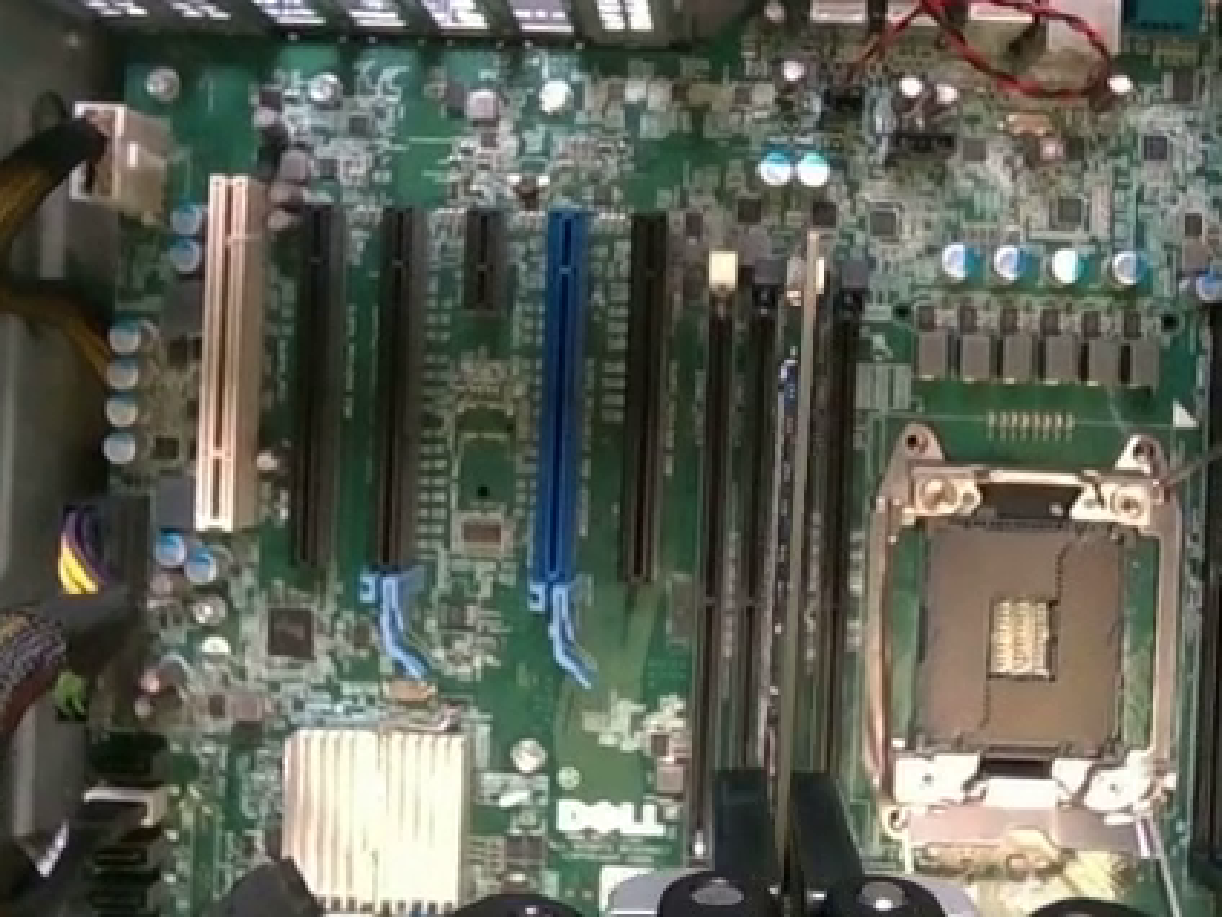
How wide is the CPU socket, for grasping purposes, in centimeters? Answer: I'd put it at 7.7 centimetres.
What depth does the camera see the CPU socket at, in centimeters? Answer: About 28.2 centimetres.
